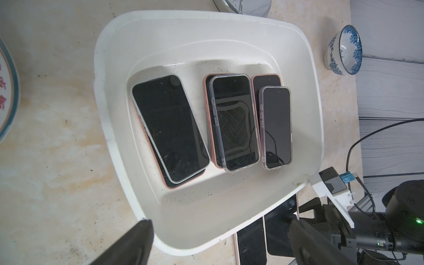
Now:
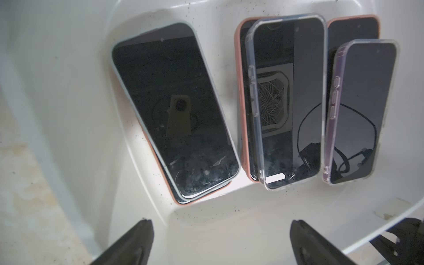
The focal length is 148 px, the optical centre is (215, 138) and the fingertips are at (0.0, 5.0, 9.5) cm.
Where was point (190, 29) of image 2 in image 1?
[177, 77]
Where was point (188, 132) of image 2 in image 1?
[176, 137]
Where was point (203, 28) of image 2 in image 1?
[184, 76]
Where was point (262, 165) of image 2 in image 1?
[223, 156]
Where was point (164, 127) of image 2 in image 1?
[161, 132]
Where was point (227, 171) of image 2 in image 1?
[201, 162]
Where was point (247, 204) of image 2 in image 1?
[216, 189]
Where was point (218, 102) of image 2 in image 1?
[194, 118]
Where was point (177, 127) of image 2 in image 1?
[169, 133]
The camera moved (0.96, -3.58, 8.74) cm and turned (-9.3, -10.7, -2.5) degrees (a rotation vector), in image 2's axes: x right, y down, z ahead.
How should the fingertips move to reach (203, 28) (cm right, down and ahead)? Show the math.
Match in image 1: (184, 76)
Lens distortion: small
Corrected for the turn = (184, 76) rotated by (9.3, 10.7, 2.5) degrees = (214, 46)
Disparity in y = 46 − 28 = 18 px
Pixels from centre = 46 − 138 = -92 px
Depth = (focal length × move down − pixels from centre × move ahead) / disparity = (148 × (-3.58) − (-92) × 8.74) / 18 = (-529.84 − (-804.08)) / 18 = 274.24 / 18 = 15.2 cm
Right of the camera ≈ -1.3 cm
Down from the camera ≈ -10.6 cm
Offset = (right, down, depth) − fingertips = (-1.3, -10.6, 15.2) − (0.0, 5.0, 9.5) = (-1.3, -15.6, 5.7) cm
Would closing now pinch that exact spot? no
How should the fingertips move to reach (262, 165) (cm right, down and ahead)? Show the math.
Match in image 1: (223, 156)
Lens distortion: small
Corrected for the turn = (223, 156) rotated by (9.3, 10.7, 2.5) degrees = (251, 133)
Disparity in y = 133 − 165 = -32 px
Pixels from centre = 133 − 138 = -5 px
Depth = (focal length × move down − pixels from centre × move ahead) / disparity = (148 × (-3.58) − (-5) × 8.74) / (-32) = (-529.84 − (-43.7)) / (-32) = -486.14 / (-32) = 15.2 cm
Right of the camera ≈ 4.7 cm
Down from the camera ≈ 2.6 cm
Offset = (right, down, depth) − fingertips = (4.7, 2.6, 15.2) − (0.0, 5.0, 9.5) = (4.7, -2.4, 5.7) cm
Would closing now pinch that exact spot? no
